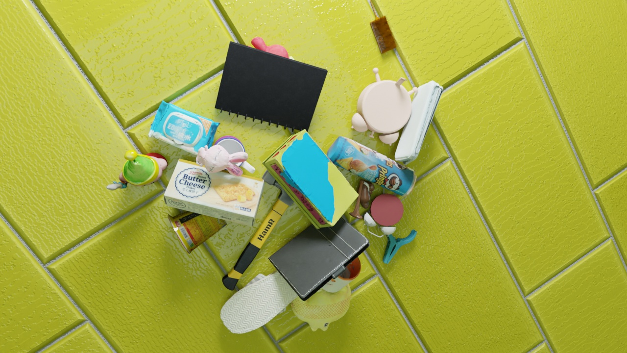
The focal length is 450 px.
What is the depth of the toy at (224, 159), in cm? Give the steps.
Endpoints: (195, 158), (242, 171)
True span ≈ 10.8 cm
Apparent span = sqrt((242 - 195)^2 + (171 - 158)^2) = 49 px
Distance from the camera = focal length * true span / apparent span = 450 * 10.8 / 49 = 99.2 cm
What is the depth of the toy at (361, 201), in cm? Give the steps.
Endpoints: (368, 181), (357, 218)
True span ≈ 10.0 cm
Apparent span = sqrt((368 - 357)^2 + (218 - 181)^2) = 39 px
Distance from the camera = focal length * true span / apparent span = 450 * 10.0 / 39 = 115.4 cm
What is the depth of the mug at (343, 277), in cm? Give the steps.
Endpoints: (326, 291), (360, 261)
True span ≈ 11.5 cm
Apparent span = sqrt((360 - 326)^2 + (291 - 261)^2) = 45 px
Distance from the camera = focal length * true span / apparent span = 450 * 11.5 / 45 = 115.0 cm
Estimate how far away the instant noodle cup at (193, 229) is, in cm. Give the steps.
Endpoints: (186, 251), (225, 221)
True span ≈ 11.8 cm
Apparent span = sqrt((225 - 186)^2 + (251 - 221)^2) = 49 px
Distance from the camera = focal length * true span / apparent span = 450 * 11.8 / 49 = 108.4 cm
